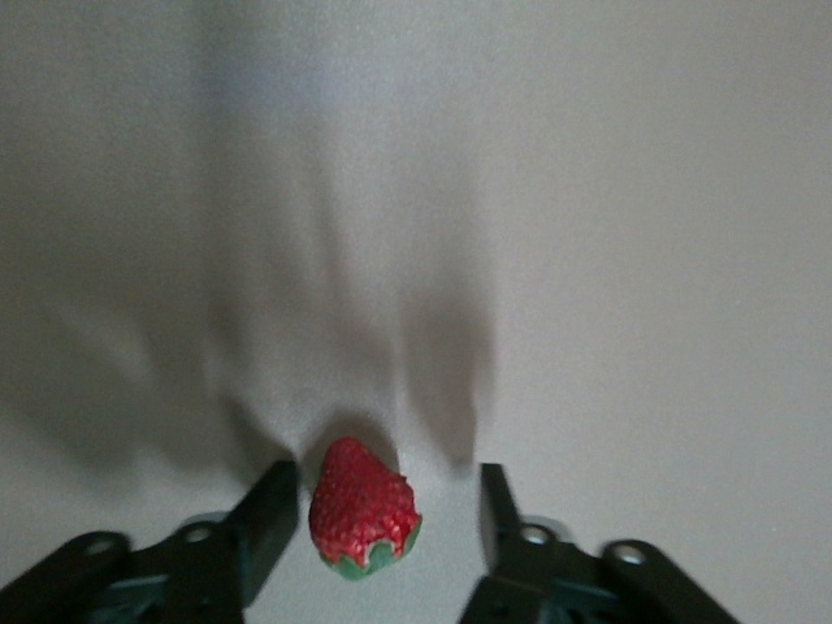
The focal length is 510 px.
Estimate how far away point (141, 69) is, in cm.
11.5
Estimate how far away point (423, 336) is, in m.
0.150
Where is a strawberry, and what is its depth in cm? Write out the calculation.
Pixel: (365, 523)
Edges: (318, 483), (406, 552)
Span in pixels = √((406 − 318)² + (552 − 483)²) = 112 px
True span ≈ 3.1 cm
Distance from the camera = focal length × true span / span in pixels = 510 × 3.1 / 112 = 14.1 cm
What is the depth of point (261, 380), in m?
0.141
